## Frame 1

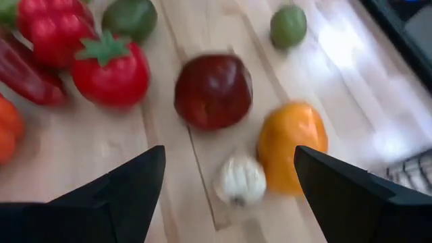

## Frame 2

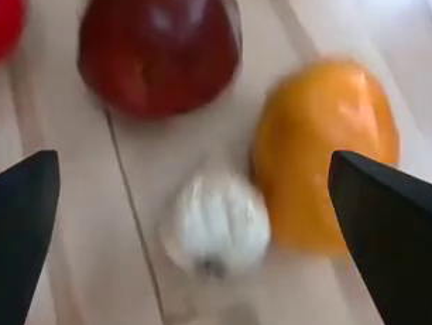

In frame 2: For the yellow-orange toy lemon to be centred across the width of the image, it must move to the left.
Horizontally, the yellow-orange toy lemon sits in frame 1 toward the right.
